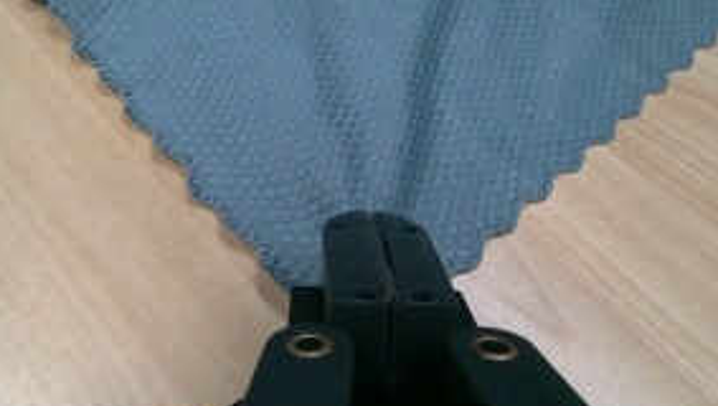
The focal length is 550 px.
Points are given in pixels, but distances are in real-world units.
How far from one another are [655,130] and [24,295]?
15.7cm

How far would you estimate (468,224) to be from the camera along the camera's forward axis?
128mm

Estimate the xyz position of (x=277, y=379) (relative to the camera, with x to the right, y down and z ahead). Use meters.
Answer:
(-0.010, 0.021, 0.063)

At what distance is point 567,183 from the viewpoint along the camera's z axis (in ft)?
0.451

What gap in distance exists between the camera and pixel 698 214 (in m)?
0.137

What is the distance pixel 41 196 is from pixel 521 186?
111 millimetres

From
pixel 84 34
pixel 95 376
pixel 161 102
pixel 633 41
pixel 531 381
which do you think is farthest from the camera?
pixel 633 41

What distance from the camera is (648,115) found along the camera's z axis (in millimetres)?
152

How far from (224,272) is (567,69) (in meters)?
0.108

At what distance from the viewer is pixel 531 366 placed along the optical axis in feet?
0.221

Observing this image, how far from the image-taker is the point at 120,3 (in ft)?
0.501

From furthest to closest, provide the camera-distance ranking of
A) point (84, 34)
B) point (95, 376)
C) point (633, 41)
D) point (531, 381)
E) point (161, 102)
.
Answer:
point (633, 41)
point (84, 34)
point (161, 102)
point (95, 376)
point (531, 381)

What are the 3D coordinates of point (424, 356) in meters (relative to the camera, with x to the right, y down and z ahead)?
(0.009, 0.021, 0.076)

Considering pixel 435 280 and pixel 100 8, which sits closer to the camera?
pixel 435 280

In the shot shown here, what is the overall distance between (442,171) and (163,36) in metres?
0.079

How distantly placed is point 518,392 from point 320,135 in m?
0.075

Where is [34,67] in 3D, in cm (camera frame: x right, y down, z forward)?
(-8.4, -3.5, 13.9)

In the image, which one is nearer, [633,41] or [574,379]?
[574,379]

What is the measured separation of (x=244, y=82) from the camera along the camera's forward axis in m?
0.132

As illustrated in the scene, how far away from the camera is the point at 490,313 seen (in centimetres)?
11.7

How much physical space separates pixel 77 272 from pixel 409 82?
0.304 feet

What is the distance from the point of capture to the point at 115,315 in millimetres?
108
